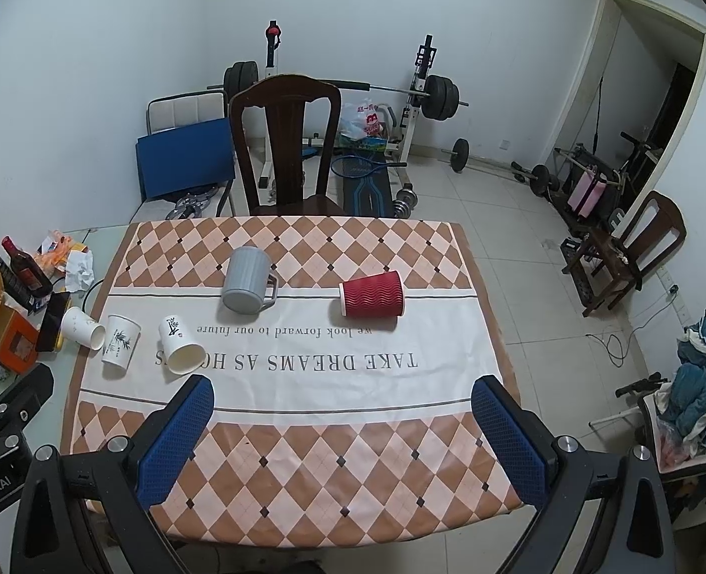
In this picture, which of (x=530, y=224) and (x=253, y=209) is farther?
(x=530, y=224)

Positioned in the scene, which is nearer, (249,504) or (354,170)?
(249,504)

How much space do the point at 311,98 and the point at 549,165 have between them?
8.957 feet

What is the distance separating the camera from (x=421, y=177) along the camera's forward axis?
2317 millimetres

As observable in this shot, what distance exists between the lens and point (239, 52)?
1.625 metres

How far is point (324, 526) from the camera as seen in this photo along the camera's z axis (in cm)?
36.7

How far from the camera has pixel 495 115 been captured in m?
2.213

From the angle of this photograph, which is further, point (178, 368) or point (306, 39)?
point (306, 39)

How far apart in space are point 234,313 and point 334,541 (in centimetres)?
45.5

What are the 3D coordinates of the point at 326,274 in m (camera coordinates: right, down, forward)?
(-0.057, -0.027, 0.662)

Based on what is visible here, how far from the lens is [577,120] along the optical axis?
81.82 inches

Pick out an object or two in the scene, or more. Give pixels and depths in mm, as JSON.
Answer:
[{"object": "grey ribbed mug", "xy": [246, 283], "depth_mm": 529}, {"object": "red paper cup", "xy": [373, 295], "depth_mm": 556}, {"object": "white paper cup", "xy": [179, 345], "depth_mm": 448}]

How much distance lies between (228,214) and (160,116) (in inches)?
24.71

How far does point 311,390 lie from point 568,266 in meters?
2.211

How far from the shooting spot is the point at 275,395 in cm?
49.3

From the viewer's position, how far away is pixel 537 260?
1930mm

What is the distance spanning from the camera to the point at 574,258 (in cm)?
184.7

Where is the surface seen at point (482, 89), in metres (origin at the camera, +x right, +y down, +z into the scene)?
(1.094, -1.646, 2.016)
